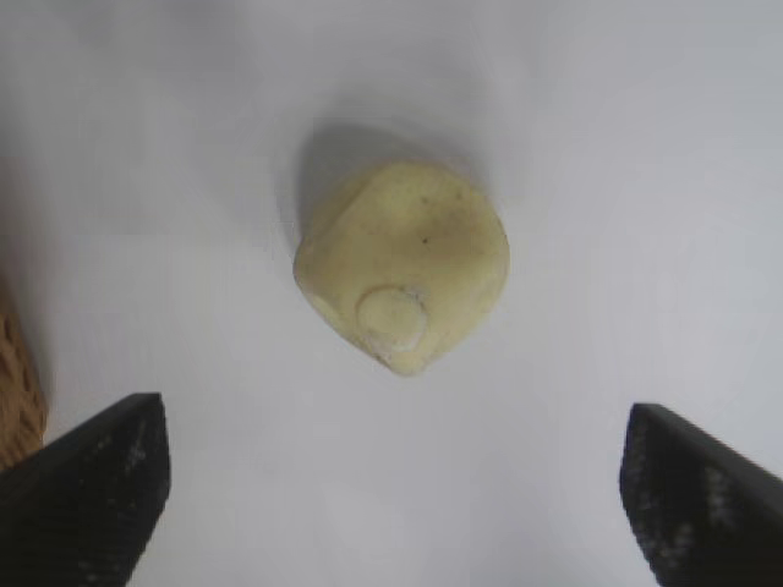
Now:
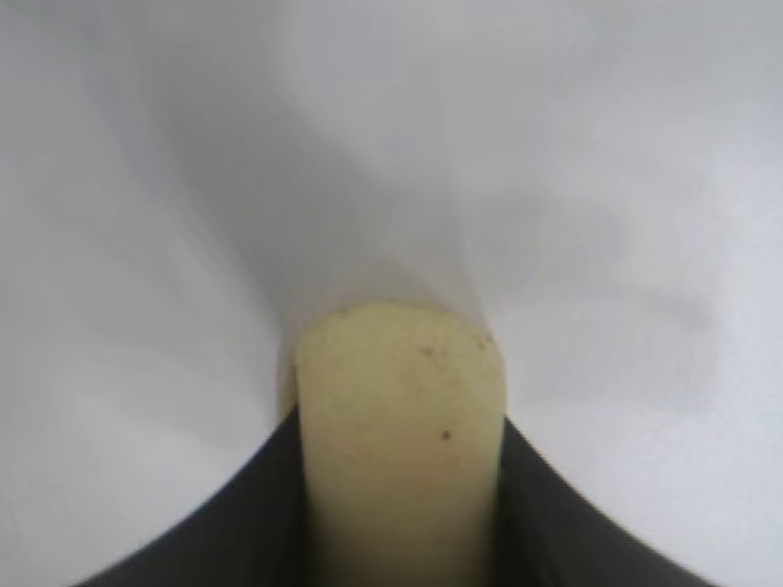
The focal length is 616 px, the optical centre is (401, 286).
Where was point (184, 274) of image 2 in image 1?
[269, 139]
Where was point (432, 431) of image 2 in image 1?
[434, 218]
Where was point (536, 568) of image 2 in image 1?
on the gripper
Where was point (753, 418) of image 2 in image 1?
[639, 256]
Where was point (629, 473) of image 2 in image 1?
[558, 295]
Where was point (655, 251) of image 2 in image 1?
[579, 134]
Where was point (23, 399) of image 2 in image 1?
[145, 227]
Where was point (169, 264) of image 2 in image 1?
[260, 132]
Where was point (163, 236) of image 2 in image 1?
[259, 111]
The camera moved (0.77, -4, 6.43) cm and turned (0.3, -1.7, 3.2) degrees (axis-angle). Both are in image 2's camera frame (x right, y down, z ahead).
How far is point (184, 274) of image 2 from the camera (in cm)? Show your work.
Same point in image 1: (269, 139)
Lens distortion: small
Corrected for the turn = (269, 139) rotated by (-0.3, 1.7, -3.2) degrees = (280, 150)
Shift in y = 150 - 274 = -124 px
Pixels from centre = 150 - 286 = -136 px
Depth = (focal length × move down - pixels from centre × move ahead) / shift = (616 × (-4) - (-136) × 6.43) / (-124) = (-2464 - (-874.48)) / (-124) = -1589.52 / (-124) = 12.8 cm
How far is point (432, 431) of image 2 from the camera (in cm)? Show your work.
Same point in image 1: (434, 218)
Lens distortion: small
Corrected for the turn = (434, 218) rotated by (-0.3, 1.7, -3.2) degrees = (449, 219)
Shift in y = 219 - 431 = -212 px
Pixels from centre = 219 - 286 = -67 px
Depth = (focal length × move down - pixels from centre × move ahead) / shift = (616 × (-4) - (-67) × 6.43) / (-212) = (-2464 - (-430.81)) / (-212) = -2033.19 / (-212) = 9.6 cm
